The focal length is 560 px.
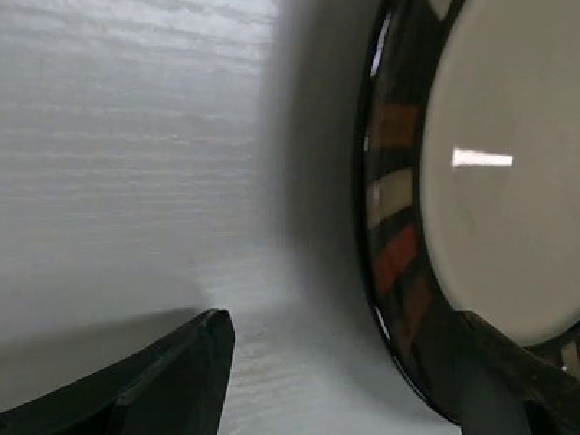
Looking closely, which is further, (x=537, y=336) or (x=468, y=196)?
(x=537, y=336)

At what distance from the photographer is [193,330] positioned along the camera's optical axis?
0.13 metres

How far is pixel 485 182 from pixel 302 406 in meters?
0.10

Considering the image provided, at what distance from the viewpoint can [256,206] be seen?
0.14m

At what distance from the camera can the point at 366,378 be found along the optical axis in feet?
0.60

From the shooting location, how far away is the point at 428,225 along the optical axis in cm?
17.1

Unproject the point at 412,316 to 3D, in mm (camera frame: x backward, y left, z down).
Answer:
(-160, -36, 29)

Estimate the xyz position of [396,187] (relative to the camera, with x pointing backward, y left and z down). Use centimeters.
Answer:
(-14.8, -2.8, -0.8)

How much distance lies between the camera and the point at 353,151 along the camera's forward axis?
14.6 centimetres

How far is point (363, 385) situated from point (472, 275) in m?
0.05

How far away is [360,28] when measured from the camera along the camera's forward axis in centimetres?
15.6

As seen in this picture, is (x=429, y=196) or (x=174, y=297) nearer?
(x=174, y=297)

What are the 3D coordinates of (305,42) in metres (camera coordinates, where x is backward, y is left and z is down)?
(-0.145, -0.004, -0.044)

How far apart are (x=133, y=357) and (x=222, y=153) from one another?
5.2cm

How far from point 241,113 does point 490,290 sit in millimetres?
114

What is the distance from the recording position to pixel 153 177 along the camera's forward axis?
0.13 metres

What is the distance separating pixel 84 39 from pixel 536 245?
16.8 cm

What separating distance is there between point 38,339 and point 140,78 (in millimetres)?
59

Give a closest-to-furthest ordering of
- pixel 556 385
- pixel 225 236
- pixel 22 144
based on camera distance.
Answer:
pixel 556 385
pixel 22 144
pixel 225 236

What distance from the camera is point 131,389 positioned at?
93 millimetres

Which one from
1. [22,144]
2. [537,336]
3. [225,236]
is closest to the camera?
[22,144]

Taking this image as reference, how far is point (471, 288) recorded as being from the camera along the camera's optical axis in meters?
0.19

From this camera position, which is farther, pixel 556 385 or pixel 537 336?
pixel 537 336
